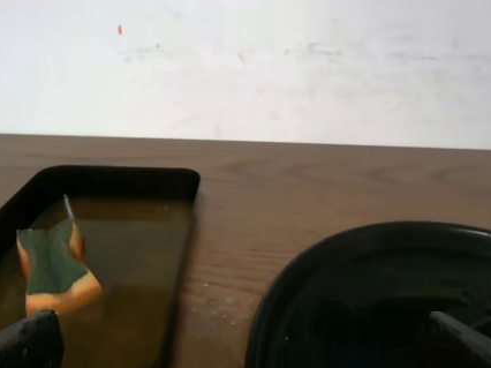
how much to nudge the hand left or right for the rectangular tray near <143, 227>
103 millimeters left, more or less.
What is the depth gap between the gripper fingertips and the rectangular tray near <143, 227>, along the approach direction only?
About 272 millimeters.
